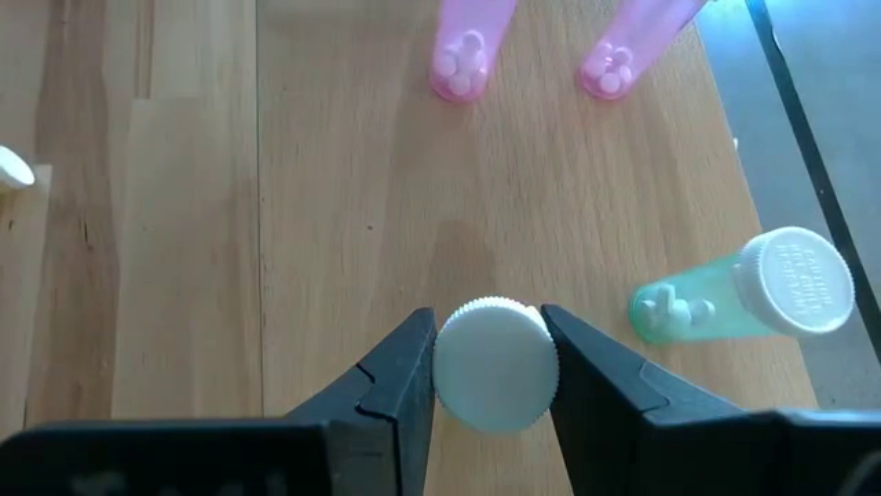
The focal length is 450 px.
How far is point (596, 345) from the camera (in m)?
0.083
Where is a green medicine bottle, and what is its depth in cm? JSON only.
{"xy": [775, 290], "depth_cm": 10.5}
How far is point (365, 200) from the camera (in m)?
0.160
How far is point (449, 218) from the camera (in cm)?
16.4
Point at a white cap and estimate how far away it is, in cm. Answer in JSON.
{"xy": [497, 367], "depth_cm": 8.9}
